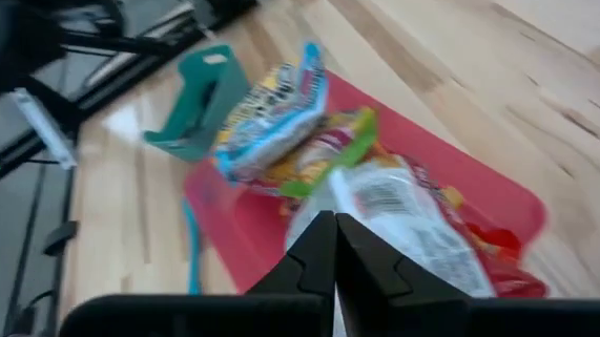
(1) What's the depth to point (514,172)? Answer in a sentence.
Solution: Judging by eye, point (514,172) is 10.9 inches from the camera.
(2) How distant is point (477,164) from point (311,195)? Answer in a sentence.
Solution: The 3D distance between point (311,195) and point (477,164) comes to 4.4 inches.
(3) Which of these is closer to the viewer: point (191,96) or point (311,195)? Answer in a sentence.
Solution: When point (191,96) and point (311,195) are compared by distance to the camera, the closer is point (311,195).
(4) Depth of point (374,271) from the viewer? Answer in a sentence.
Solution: The distance between the lens and point (374,271) is 2.6 inches.
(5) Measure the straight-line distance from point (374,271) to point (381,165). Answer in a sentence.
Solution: The estimated distance from point (381,165) to point (374,271) is 5.8 inches.
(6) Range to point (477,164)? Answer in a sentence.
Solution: The camera sees point (477,164) at a depth of 8.8 inches.
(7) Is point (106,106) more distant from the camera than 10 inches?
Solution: Yes.
